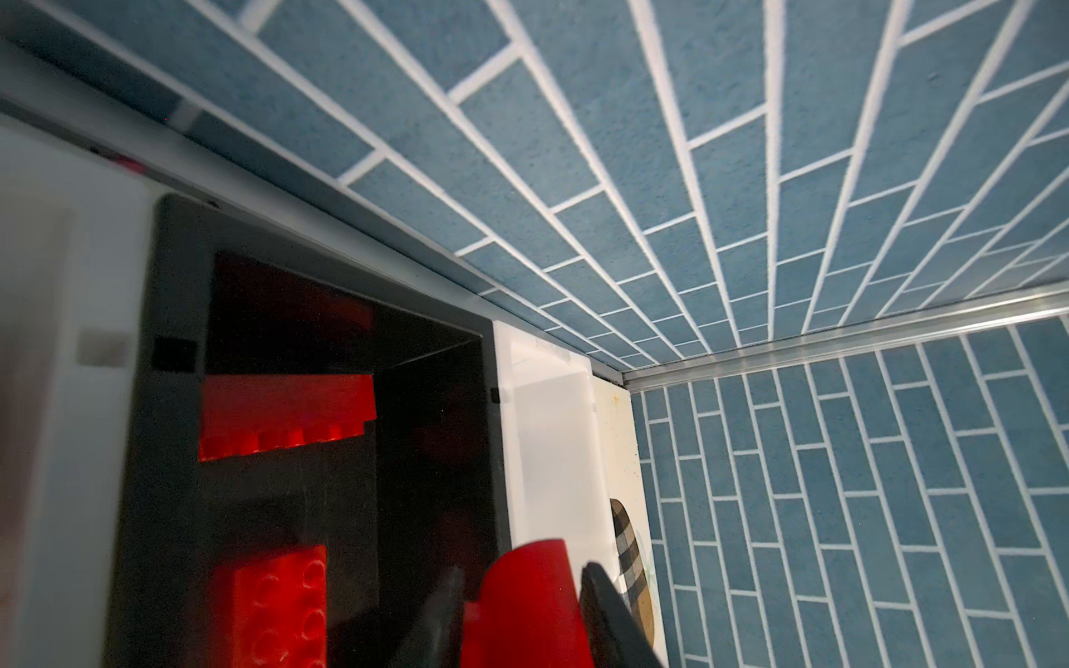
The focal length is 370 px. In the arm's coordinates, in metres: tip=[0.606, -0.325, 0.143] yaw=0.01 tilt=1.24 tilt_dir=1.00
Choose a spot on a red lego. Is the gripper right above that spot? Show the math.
Red lego: at (269, 594)
Spot straight below the gripper: (305, 564)
Error right in the image ≈ -0.009 m
Error up in the image ≈ -0.008 m
Image right, in the arm's axes = (cos(yaw), sin(yaw)) = (cos(0.01), sin(0.01)) = (1.000, 0.010)
Image up, in the arm's axes = (-sin(yaw), cos(yaw)) = (-0.010, 1.000)
Move = error right × image right + error up × image up = -0.009 × (1.000, 0.010) + (-0.008) × (-0.010, 1.000) = (-0.009, -0.008) m
Target = tip + move = (0.606, -0.325) + (-0.009, -0.008) = (0.597, -0.333) m
Length of the move = √((-0.009)² + (-0.008)²) = 0.012 m
Lined up (within 0.02 m)? 0.012 < 0.02, so yes
